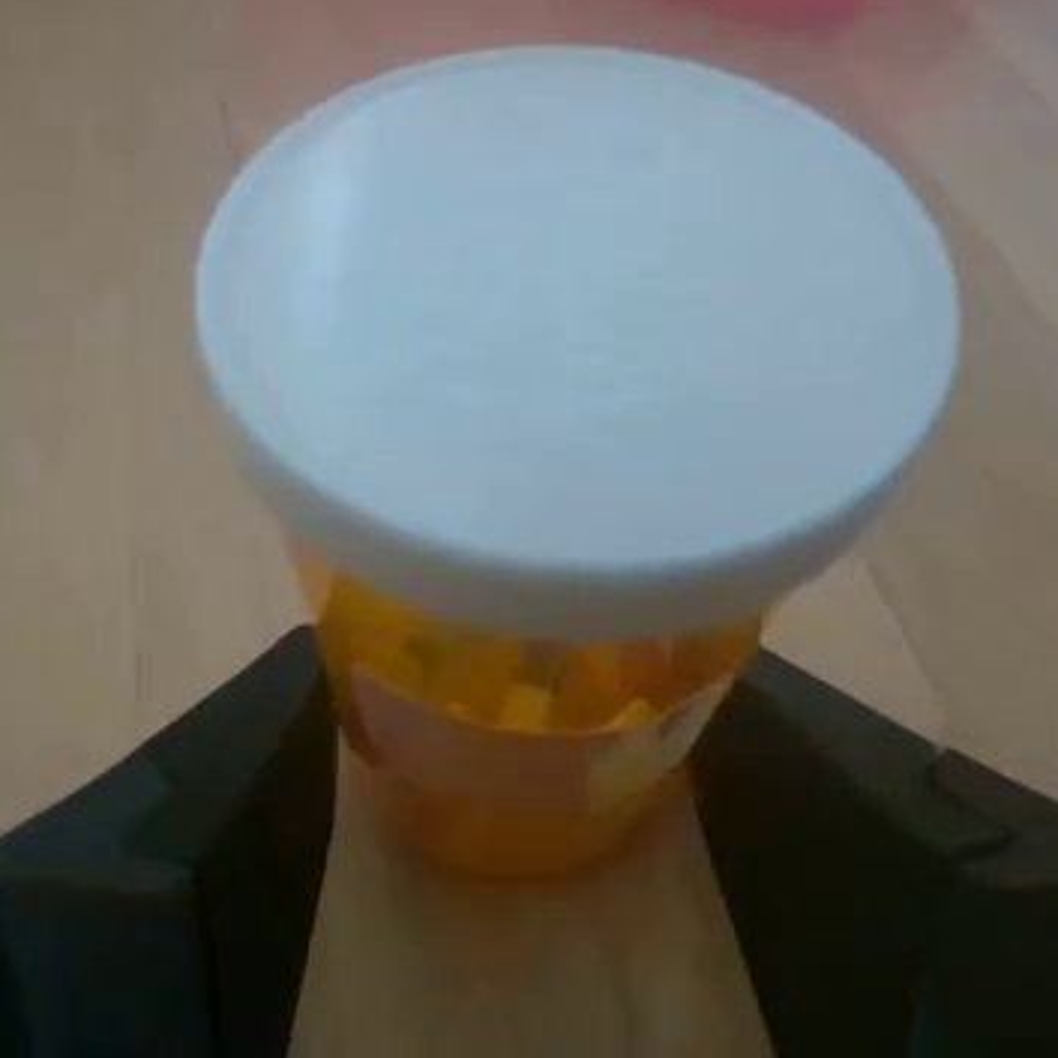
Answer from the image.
Am I right that the white cap is wider than 2.7 cm? (yes/no)
Answer: yes
How far from the camera would you say the white cap is? (in cm)
Answer: roughly 5.8 cm
